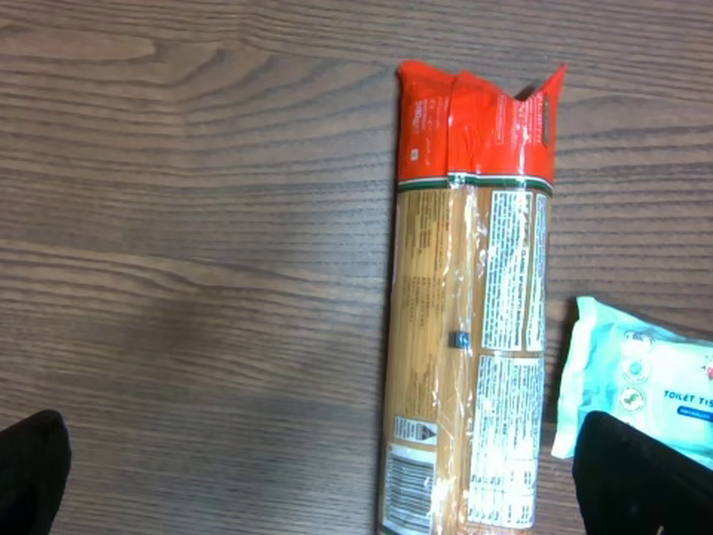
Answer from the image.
**what depth is the spot at column 357, row 199 at
I need it in cm.**
27.5 cm

**Does the spot at column 419, row 133 fall at a range of less than 40 cm from the camera? Write 1 for yes and 0 for no.**
1

**what depth is the spot at column 220, row 443 at
I need it in cm.**
26.7 cm

**What's the distance to the spot at column 684, row 422 from the camera position in cm?**
26.9 cm

